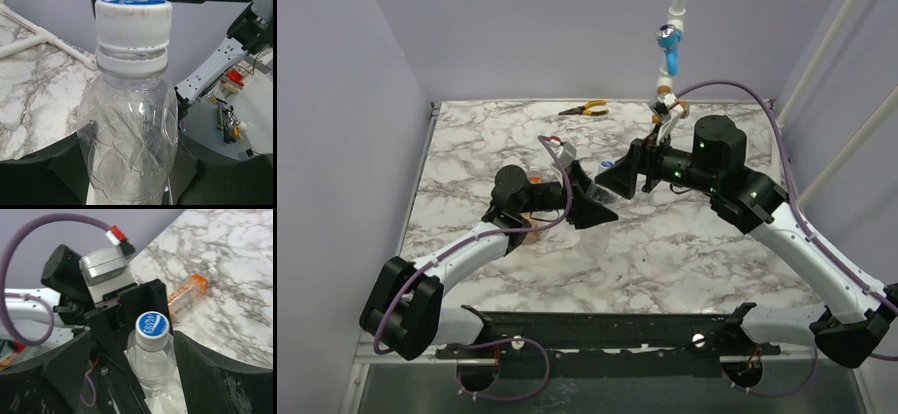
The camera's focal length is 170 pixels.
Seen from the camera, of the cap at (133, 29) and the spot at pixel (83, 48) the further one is the spot at pixel (83, 48).
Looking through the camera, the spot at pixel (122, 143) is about 3.0 inches away.
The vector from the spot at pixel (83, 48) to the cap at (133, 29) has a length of 28.7 inches.
